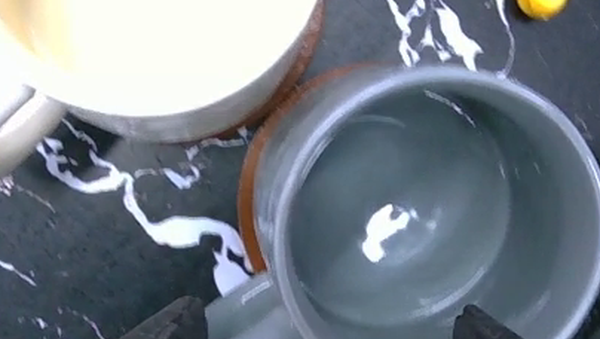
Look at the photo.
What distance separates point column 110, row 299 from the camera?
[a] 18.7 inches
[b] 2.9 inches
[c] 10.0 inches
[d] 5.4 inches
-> c
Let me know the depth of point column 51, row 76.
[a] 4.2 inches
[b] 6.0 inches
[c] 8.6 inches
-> b
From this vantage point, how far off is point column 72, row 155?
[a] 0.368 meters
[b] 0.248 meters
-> b
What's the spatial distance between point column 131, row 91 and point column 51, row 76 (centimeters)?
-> 1.8 centimeters
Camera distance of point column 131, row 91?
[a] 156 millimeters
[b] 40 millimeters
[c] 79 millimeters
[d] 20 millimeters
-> a
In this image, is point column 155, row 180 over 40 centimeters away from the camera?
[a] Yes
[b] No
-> b
